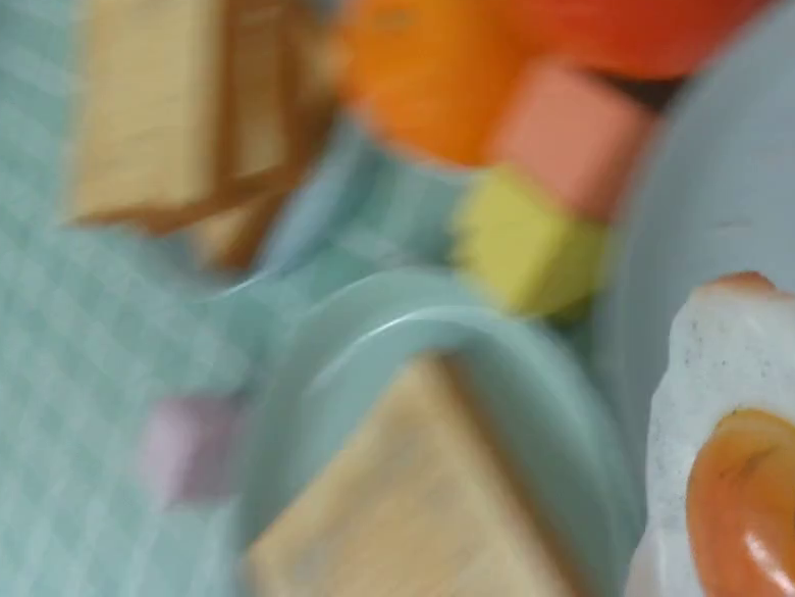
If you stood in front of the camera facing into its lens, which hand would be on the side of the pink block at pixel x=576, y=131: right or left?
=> left
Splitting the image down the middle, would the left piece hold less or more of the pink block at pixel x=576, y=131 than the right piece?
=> less
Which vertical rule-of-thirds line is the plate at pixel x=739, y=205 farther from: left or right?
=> left
